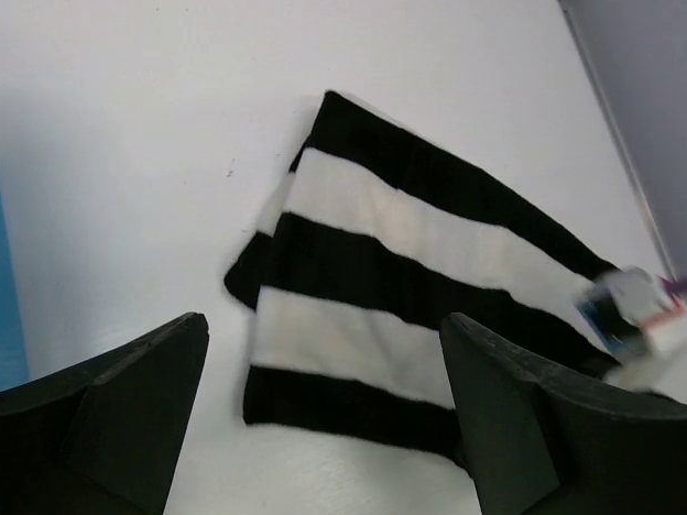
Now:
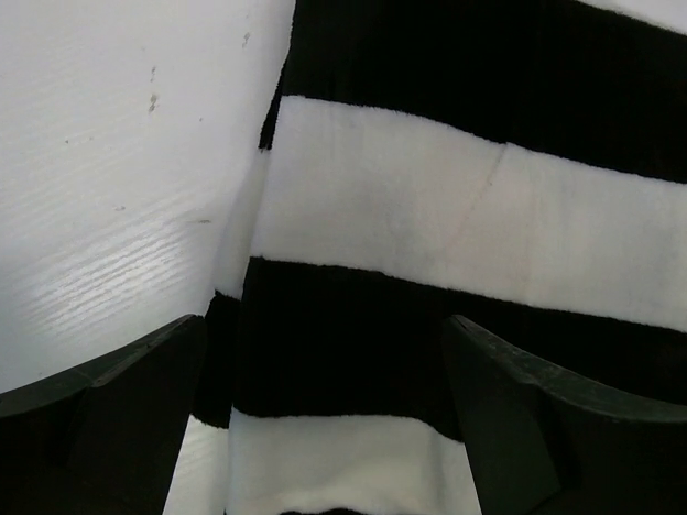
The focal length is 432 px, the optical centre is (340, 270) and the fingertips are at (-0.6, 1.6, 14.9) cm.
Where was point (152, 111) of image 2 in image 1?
[229, 177]
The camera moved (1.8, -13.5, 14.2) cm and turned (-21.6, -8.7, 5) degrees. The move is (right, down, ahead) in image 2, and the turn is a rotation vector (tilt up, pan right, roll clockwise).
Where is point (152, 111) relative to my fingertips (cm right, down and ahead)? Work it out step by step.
Match in image 1: (229, 177)
Lens distortion: small
With the camera's turn undone = (229, 177) rotated by (21.6, 8.7, -5) degrees = (269, -3)
Shift in x = 269 − 152 = 117 px
Pixels from centre = 269 − 340 = -71 px
Depth = (focal length × move right − pixels from centre × move ahead) / shift = (432 × 1.8 − (-71) × 14.2) / 117 = (777.6 − (-1008.2)) / 117 = 1785.8 / 117 = 15.3 cm
Right of the camera = (x − centre x) × depth / focal length = (152 − 340) × 15.3 / 432 = -6.7 cm
Down from the camera = (y − centre y) × depth / focal length = (111 − 270) × 15.3 / 432 = -5.6 cm
From the fingertips = (right, down, depth) − fingertips = (-6.7, -5.6, 15.3) − (-0.6, 1.6, 14.9) = (-6.1, -7.2, 0.4) cm
If I closed now, would that point be between the fingertips? no
